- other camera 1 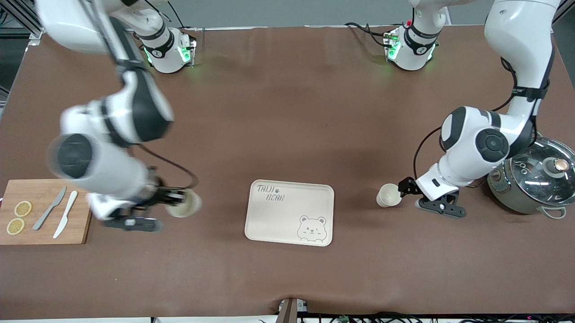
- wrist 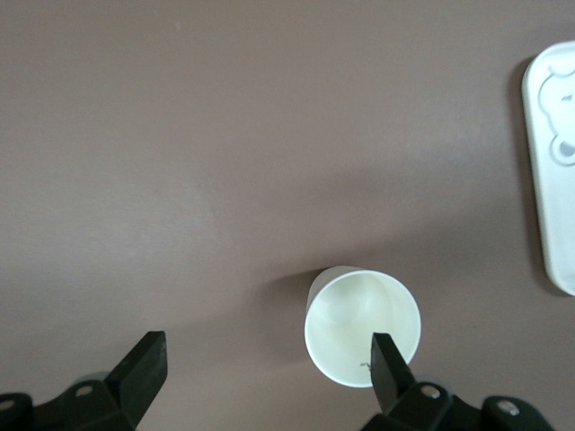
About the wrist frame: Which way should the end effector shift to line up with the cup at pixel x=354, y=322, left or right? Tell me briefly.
Easy: right.
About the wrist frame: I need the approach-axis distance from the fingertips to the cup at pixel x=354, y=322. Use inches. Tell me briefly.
That'd be 5.5 inches.
